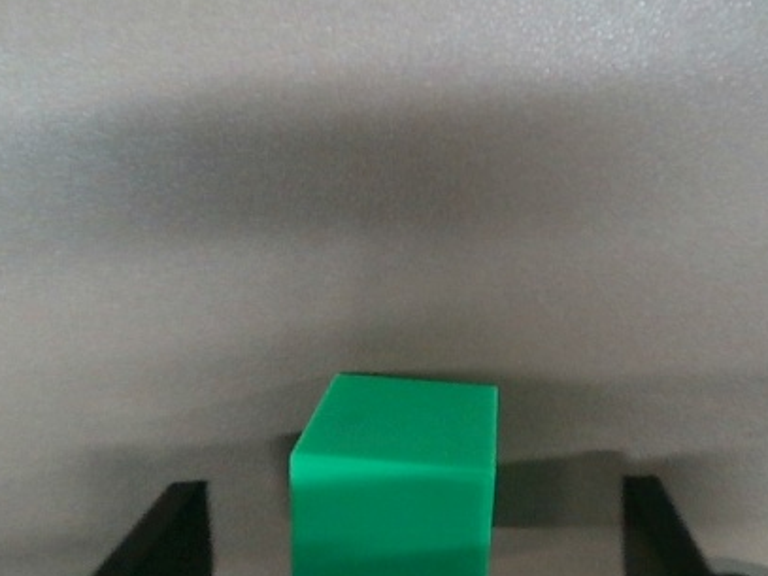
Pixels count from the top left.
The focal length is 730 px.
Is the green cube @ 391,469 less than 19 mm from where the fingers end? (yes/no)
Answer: No.
